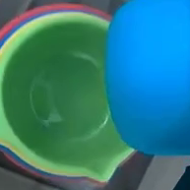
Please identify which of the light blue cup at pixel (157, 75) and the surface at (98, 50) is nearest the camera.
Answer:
The light blue cup at pixel (157, 75) is the nearer one.
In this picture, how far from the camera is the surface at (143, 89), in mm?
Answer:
100 millimetres.
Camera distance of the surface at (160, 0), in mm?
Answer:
Maybe 105 millimetres.
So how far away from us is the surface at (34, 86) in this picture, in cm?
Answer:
16.6 centimetres from the camera.
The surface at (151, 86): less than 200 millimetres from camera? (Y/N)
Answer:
Y.
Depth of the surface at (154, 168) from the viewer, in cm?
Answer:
Its depth is about 23.7 centimetres.
